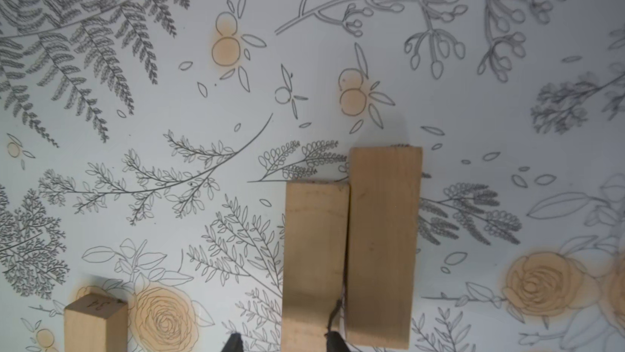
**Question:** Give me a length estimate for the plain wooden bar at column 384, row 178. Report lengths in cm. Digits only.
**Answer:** 7.5

